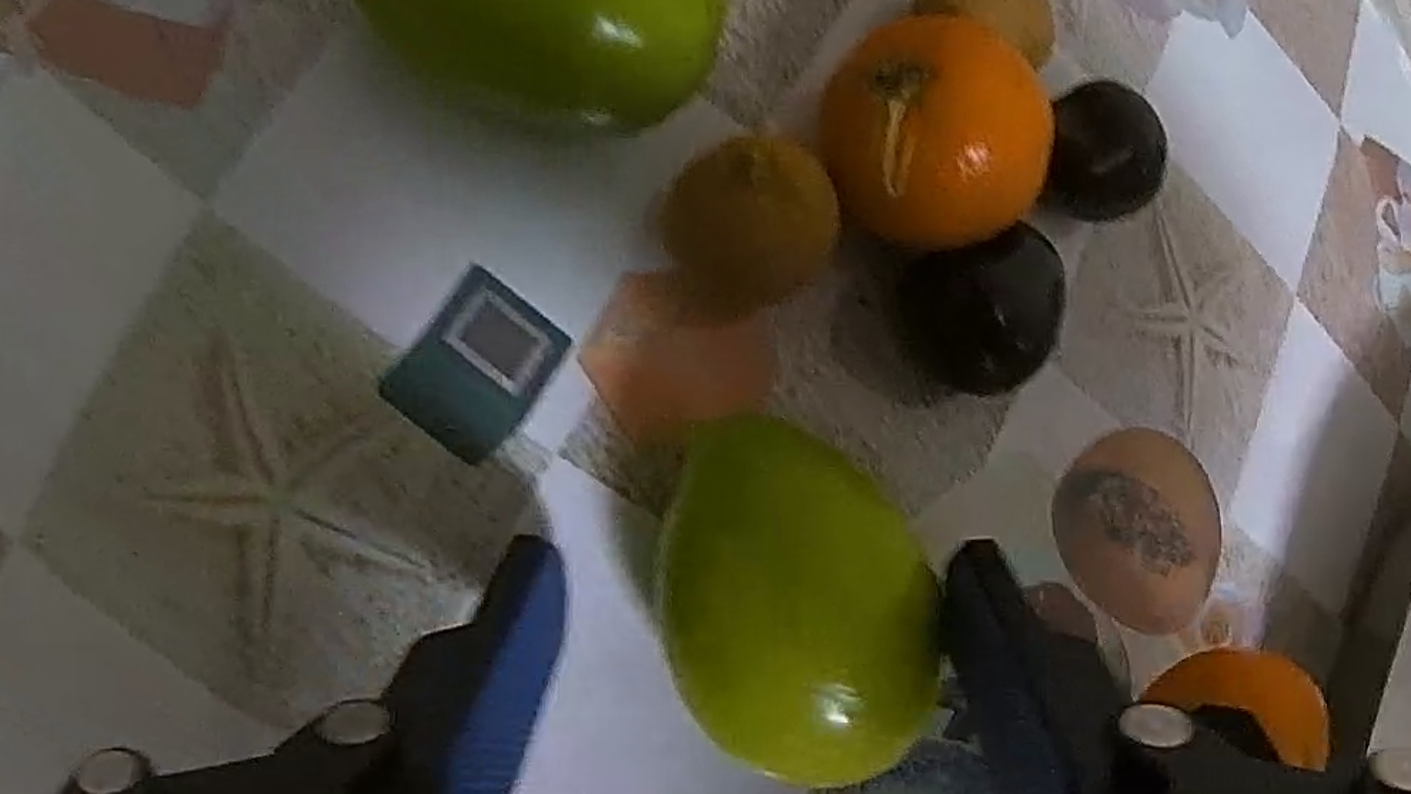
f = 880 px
the dark fruit @ (980, 313) width estimate (cm): 3
